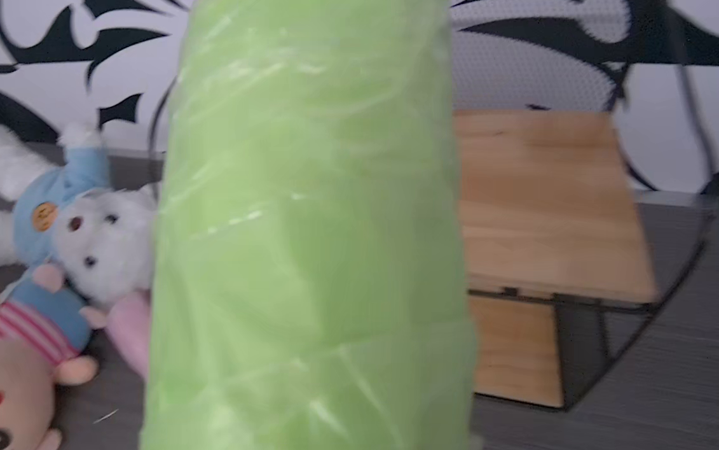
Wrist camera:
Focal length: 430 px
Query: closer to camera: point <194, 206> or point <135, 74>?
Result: Point <194, 206>
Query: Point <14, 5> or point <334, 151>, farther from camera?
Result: Point <14, 5>
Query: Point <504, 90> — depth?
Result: About 48.6 centimetres
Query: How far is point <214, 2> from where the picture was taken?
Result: About 7.8 centimetres
